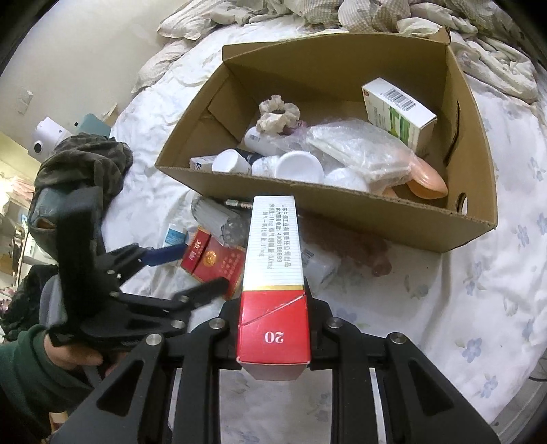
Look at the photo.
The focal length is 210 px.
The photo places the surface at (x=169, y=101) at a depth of 55.1 centimetres.
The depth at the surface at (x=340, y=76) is 19.5 centimetres.
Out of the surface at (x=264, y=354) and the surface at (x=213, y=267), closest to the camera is the surface at (x=264, y=354).
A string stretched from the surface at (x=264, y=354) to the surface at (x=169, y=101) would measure 76.4 centimetres.
